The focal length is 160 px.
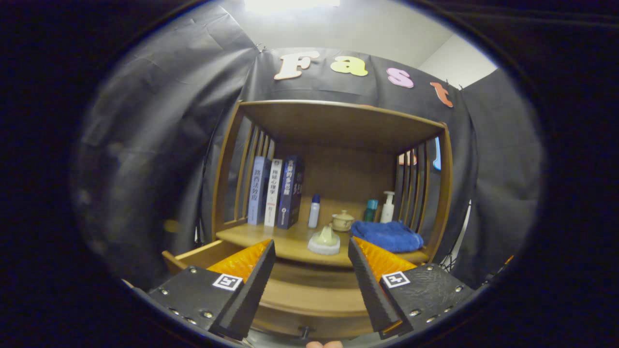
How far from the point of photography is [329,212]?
0.674m

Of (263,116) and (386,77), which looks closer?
(263,116)

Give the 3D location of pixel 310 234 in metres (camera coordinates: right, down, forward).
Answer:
(-0.008, 0.204, 0.497)

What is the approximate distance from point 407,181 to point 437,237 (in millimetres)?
311

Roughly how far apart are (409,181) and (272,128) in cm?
54.8

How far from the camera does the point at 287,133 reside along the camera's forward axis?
22.91 inches

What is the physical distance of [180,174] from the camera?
0.523 metres

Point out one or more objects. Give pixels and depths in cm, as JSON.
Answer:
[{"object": "drawer", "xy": [309, 295], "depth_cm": 28.6}]

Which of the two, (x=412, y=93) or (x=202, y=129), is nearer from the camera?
(x=202, y=129)

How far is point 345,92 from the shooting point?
743 millimetres

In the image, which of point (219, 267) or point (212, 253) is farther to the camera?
point (212, 253)

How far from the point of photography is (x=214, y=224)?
327mm

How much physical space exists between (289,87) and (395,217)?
958 millimetres

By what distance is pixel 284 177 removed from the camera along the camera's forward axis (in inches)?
20.74

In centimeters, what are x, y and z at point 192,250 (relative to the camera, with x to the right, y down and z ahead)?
(-60.7, 40.2, 54.0)

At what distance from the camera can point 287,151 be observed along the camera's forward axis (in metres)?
0.716

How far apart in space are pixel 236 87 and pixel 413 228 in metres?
1.148

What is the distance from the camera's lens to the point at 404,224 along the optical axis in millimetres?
490
